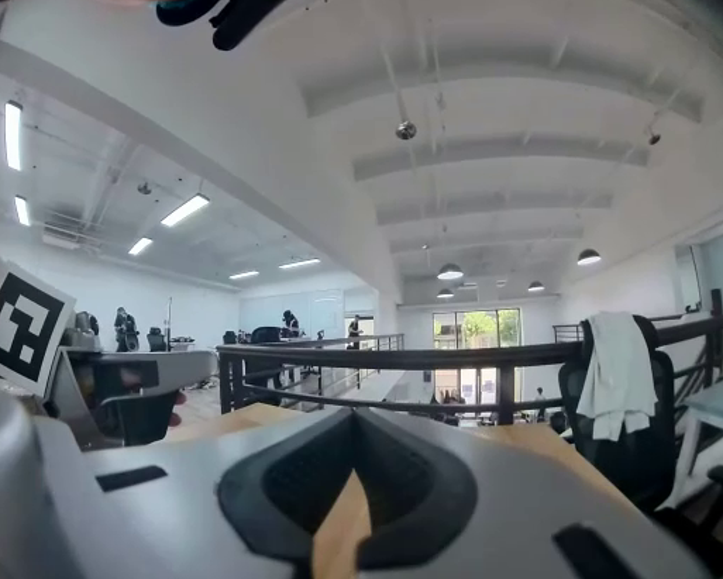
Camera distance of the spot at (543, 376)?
About 3.78 m from the camera.
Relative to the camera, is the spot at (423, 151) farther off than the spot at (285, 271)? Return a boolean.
false
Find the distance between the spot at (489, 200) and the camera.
Roughly 3.71 m from the viewpoint.
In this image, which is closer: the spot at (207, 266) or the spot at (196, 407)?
The spot at (196, 407) is the nearer one.
